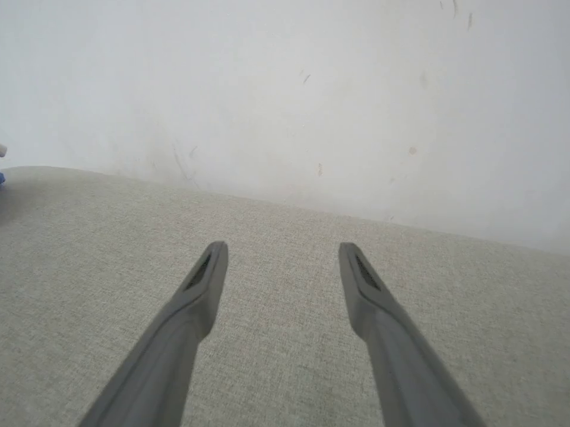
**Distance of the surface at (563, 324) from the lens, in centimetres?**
19.4cm.

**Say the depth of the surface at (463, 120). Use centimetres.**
35.2cm.

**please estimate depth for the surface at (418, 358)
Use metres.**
0.062m.

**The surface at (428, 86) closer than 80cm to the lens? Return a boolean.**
True

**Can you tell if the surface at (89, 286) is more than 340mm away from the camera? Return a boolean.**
False

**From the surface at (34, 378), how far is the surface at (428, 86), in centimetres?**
43.5cm.

